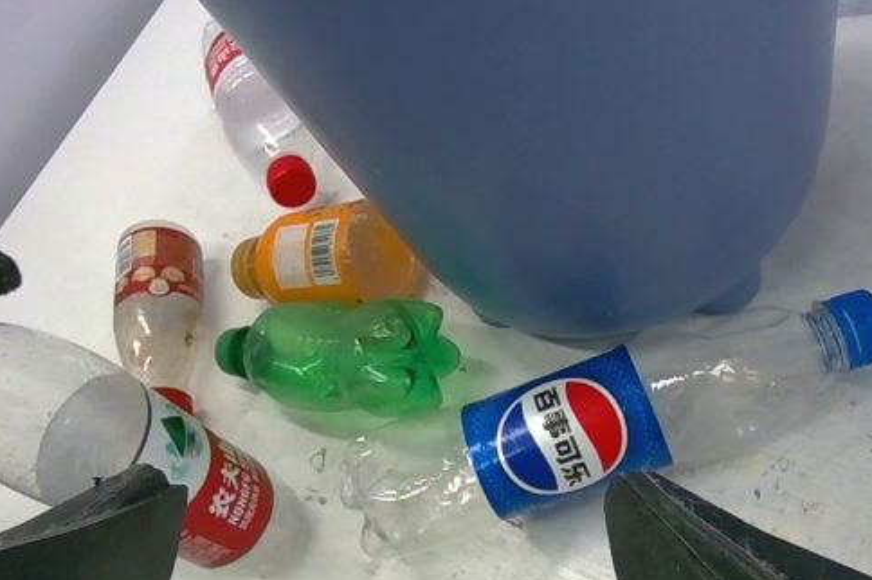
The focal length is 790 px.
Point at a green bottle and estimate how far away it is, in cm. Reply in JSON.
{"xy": [330, 355], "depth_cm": 39.5}
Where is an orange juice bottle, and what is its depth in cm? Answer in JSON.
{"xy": [330, 253], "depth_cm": 41.7}
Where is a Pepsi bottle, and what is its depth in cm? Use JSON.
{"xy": [680, 400], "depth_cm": 31.2}
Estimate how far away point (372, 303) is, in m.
0.39
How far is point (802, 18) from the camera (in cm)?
24.9
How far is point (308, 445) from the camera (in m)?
0.45
